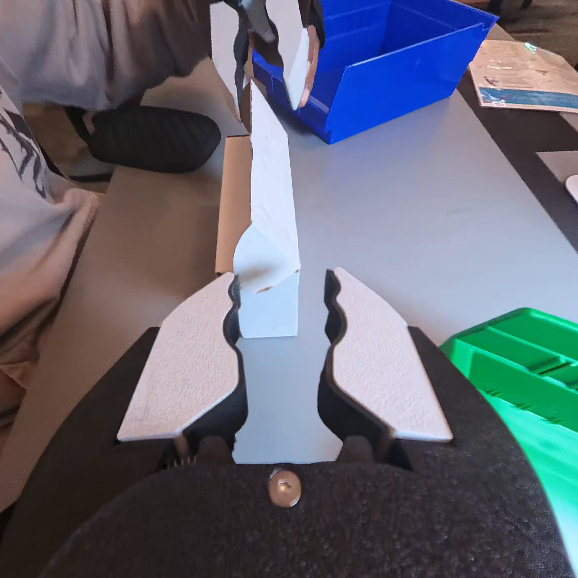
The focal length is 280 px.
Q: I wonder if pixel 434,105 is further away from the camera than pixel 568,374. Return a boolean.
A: True
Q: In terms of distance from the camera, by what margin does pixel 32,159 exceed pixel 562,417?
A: Roughly 9.4 centimetres
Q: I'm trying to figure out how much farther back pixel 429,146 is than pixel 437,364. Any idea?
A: Roughly 34.1 centimetres
